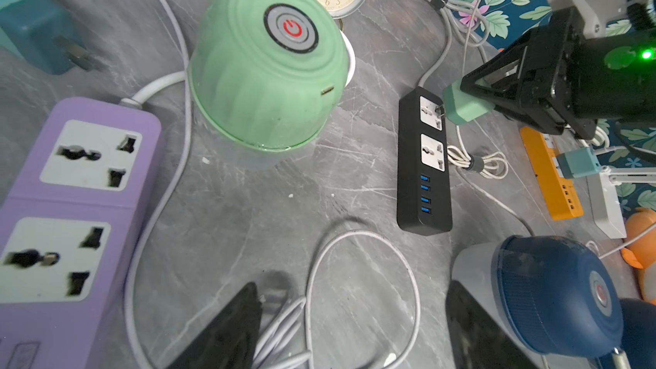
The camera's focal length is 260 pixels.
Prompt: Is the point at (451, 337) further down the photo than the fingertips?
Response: Yes.

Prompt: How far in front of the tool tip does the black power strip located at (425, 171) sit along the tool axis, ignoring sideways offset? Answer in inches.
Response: I'd say 6.7 inches.

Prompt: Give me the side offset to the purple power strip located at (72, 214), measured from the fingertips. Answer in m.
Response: That's 0.143 metres to the left.

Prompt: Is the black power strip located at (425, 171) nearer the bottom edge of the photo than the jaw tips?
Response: No.

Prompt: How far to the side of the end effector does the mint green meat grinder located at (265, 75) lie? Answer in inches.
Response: That's 1.7 inches to the left.

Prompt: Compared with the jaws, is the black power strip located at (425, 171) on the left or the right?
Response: Confirmed: right.

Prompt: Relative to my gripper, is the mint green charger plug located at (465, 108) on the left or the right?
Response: For the mint green charger plug located at (465, 108), it's right.

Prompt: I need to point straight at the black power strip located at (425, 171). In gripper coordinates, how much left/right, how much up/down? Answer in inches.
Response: Aligning the claw with the black power strip located at (425, 171) in the tool frame takes 2.8 inches to the right and 2.2 inches down.

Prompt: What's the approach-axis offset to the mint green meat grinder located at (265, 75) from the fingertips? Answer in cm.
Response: About 6.0 centimetres, forward only.

